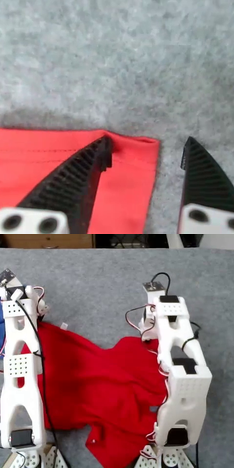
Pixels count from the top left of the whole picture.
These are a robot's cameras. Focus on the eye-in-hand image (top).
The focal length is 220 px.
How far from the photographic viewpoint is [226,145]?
0.384 ft

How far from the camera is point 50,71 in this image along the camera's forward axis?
0.106 metres

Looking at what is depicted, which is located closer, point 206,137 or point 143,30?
point 143,30

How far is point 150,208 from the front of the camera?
0.466ft

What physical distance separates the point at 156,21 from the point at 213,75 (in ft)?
0.118

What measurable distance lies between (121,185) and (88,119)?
0.045 m

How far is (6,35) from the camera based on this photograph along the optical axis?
0.100 m

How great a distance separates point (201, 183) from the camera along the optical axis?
0.091 meters

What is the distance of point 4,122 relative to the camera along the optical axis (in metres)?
0.120

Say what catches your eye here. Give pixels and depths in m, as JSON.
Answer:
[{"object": "red shirt", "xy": [44, 161], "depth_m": 0.127}]

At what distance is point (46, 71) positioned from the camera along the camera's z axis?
10.6 centimetres

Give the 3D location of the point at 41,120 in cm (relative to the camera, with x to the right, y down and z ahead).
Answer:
(-4.0, 0.2, 11.8)

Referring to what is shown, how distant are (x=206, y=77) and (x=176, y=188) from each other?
69 mm

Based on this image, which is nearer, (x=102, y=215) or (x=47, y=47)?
(x=47, y=47)

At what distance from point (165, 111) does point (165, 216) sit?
2.97 inches

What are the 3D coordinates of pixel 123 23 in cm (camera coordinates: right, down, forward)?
(0.3, -4.0, 9.4)

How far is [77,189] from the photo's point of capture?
0.298 ft

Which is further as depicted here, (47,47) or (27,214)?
(47,47)
